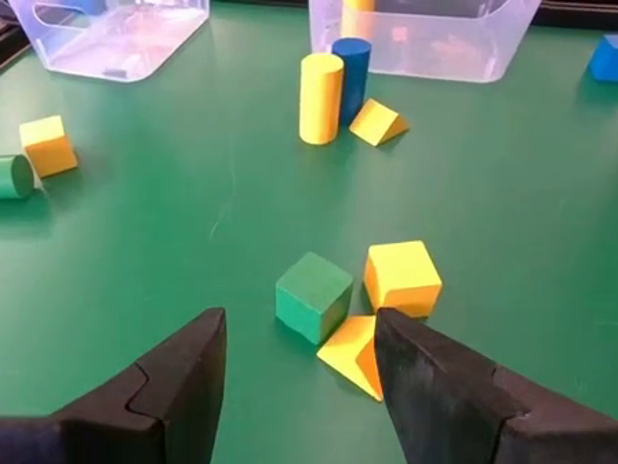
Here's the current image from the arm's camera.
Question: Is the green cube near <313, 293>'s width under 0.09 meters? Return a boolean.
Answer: true

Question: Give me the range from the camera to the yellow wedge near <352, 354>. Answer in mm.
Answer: 217 millimeters from the camera.

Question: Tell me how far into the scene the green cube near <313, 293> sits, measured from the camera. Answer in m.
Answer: Depth: 0.222 meters.

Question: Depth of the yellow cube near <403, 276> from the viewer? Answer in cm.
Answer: 22.7 centimeters, roughly.

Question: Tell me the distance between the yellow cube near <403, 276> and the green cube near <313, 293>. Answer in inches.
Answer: Best guess: 1.9 inches.

